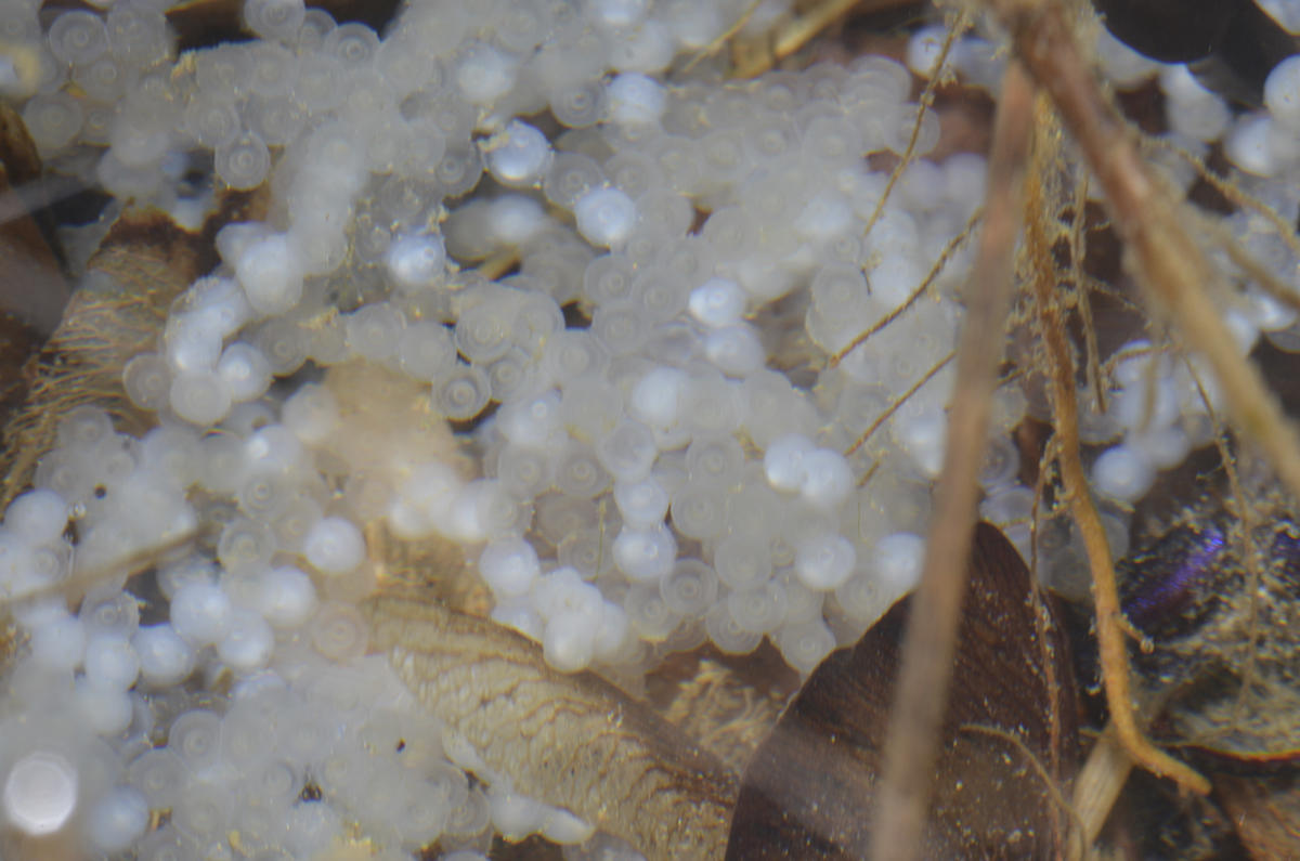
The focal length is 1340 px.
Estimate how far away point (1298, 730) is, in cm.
6.1
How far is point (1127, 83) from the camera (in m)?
0.071
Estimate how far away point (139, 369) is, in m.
0.067
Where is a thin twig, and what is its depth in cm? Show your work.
Pixel: (1093, 532)
Edges: (1031, 188), (1156, 771)
Span in pixels = √((1156 - 1031)² + (771 - 188)²) = 596 px
Physical span ≈ 2.6 cm
Depth = focal length × physical span / span in pixels = 1340 × 2.6 / 596 = 5.8 cm
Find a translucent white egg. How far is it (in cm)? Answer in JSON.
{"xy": [271, 273], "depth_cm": 6.6}
